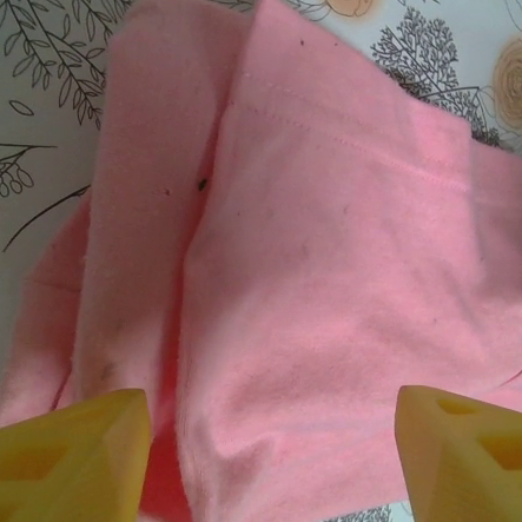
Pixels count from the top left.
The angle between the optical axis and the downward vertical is 31 degrees.
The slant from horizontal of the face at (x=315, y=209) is 12 degrees.
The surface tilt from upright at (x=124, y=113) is 74 degrees.
